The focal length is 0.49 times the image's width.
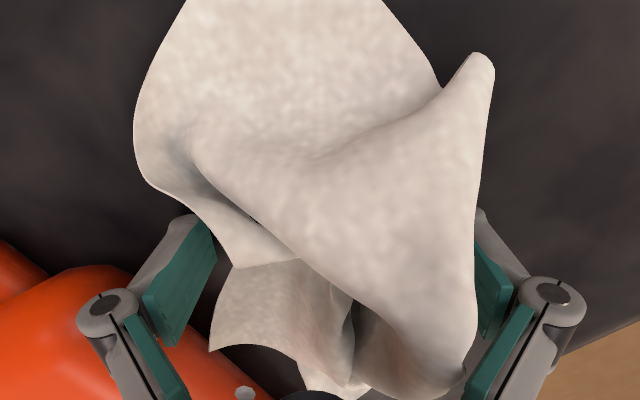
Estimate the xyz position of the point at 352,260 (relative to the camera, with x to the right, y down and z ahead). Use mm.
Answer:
(8, 14, 75)

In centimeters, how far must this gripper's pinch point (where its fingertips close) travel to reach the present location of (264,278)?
3.8

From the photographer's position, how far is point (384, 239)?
0.242 feet

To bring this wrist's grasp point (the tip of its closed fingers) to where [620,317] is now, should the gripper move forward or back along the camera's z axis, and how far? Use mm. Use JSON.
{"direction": "forward", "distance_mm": 27}

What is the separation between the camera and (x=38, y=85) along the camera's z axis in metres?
0.106

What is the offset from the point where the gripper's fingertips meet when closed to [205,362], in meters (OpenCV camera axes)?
(-0.055, 0.061, 0.012)

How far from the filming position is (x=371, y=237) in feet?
0.245

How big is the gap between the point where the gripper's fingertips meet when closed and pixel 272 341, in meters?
0.076

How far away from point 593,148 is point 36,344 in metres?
0.205

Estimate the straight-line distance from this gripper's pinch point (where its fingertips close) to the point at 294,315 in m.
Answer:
0.045

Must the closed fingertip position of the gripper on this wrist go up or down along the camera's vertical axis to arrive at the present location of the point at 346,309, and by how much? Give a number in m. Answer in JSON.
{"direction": "down", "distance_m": 0.026}

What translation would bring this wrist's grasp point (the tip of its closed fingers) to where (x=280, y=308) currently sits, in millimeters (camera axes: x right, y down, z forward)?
(-22, 40, 22)

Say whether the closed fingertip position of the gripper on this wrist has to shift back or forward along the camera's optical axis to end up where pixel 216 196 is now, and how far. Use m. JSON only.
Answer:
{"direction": "back", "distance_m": 0.024}

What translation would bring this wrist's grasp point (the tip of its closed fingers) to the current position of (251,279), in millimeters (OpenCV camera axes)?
(-34, 23, 13)

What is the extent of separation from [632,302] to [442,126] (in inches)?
6.27

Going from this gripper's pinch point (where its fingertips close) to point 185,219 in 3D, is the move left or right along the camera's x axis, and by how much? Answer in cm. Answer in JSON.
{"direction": "left", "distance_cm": 5.5}

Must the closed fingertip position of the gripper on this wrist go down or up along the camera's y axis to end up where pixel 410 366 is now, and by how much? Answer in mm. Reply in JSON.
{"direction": "down", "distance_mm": 31}

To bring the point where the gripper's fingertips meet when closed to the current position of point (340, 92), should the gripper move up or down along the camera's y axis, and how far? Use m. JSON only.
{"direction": "up", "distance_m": 0.049}

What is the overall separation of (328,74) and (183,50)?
4.5 cm

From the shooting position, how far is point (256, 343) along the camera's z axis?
171 mm
